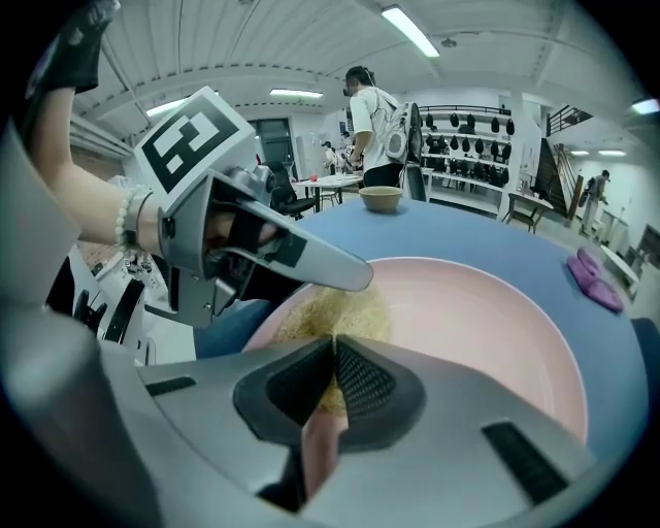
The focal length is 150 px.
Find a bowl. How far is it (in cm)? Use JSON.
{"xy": [384, 198], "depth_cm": 34.0}
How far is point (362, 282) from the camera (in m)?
0.11
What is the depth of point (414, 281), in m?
0.15
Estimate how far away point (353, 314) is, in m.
0.12
